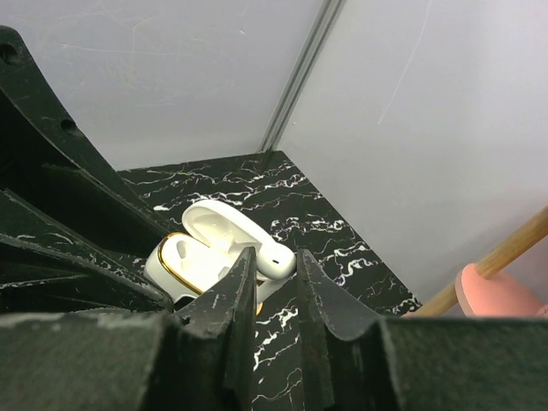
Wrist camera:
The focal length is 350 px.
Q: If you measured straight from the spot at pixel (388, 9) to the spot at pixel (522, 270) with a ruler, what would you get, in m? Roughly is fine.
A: Best guess: 0.53 m.
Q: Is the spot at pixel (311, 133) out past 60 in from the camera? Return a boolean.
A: False
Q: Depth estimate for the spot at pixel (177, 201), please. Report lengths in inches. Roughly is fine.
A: The depth is 26 in.
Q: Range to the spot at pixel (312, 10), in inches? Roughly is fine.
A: Depth: 28 in.
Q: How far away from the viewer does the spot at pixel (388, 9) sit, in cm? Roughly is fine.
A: I'd say 65 cm.
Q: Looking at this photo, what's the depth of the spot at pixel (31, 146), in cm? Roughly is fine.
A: Roughly 14 cm from the viewpoint.
